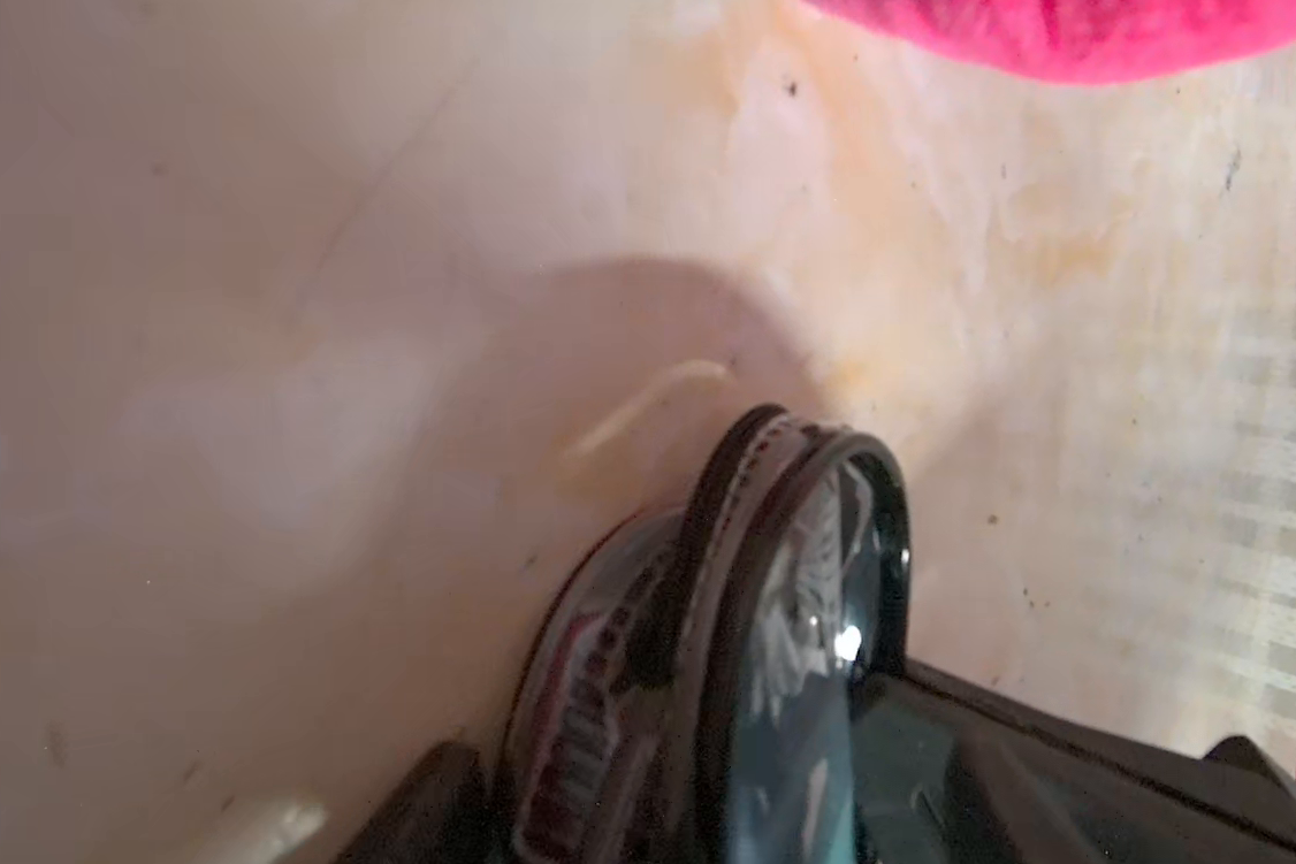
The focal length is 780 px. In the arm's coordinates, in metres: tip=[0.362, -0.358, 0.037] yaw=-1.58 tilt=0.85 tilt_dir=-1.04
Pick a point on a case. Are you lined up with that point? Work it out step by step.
Case: at (782, 616)
Going straight down, the gripper lands at: (712, 784)
Error right in the picture ≈ 0.008 m
Error up in the picture ≈ 0.019 m
Picture right, in the arm's axes = (cos(yaw), sin(yaw)) = (cos(-1.58), sin(-1.58)) = (-0.009, -1.000)
Picture up, in the arm's axes = (-sin(yaw), cos(yaw)) = (1.000, -0.009)
Move = error right × picture right + error up × picture up = 0.008 × (-0.009, -1.000) + 0.019 × (1.000, -0.009) = (0.019, -0.008) m
New position = tip + move = (0.362, -0.358) + (0.019, -0.008) = (0.381, -0.366) m
Distance to move = √(0.019² + (-0.008)²) = 0.021 m
Lined up (within 0.02 m)? 0.021 ≥ 0.02, so no
